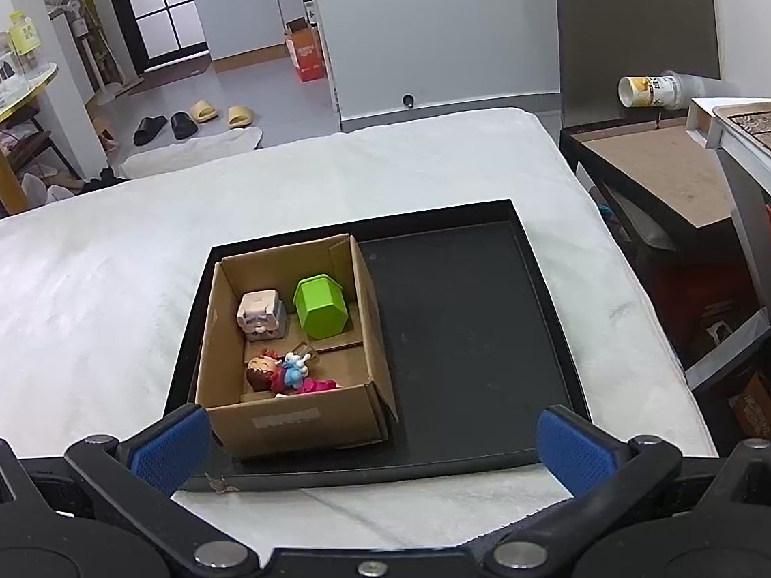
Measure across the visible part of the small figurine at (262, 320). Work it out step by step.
Real size ≈ 5.1 cm
Endpoints: (262, 291), (262, 339)
Size in pixels = 339 - 291 = 48 px
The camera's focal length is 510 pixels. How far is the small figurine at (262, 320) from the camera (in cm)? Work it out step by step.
Depth = focal length · real size / size in pixels = 510 · 5.1 / 48 = 54.2 cm
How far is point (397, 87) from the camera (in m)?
1.769
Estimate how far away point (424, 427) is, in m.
0.461
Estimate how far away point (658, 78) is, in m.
0.812
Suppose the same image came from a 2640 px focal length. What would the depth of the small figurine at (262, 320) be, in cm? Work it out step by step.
Depth = focal length · real size / size in pixels = 2640 · 5.1 / 48 = 280.5 cm
